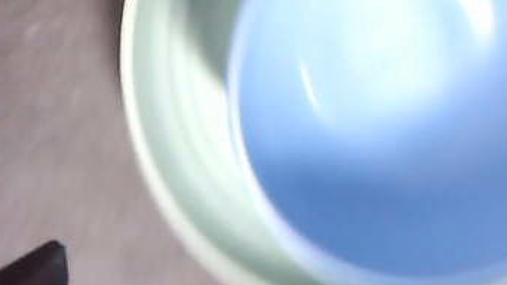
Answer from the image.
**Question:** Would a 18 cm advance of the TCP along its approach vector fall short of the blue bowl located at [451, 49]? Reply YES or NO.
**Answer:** NO

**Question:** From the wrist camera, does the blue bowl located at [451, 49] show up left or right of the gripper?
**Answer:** Right.

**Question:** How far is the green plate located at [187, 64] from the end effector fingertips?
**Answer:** Around 10.7 cm to the green plate located at [187, 64].

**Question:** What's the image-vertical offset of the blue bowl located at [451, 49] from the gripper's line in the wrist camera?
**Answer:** 0.2 cm up in the wrist view.

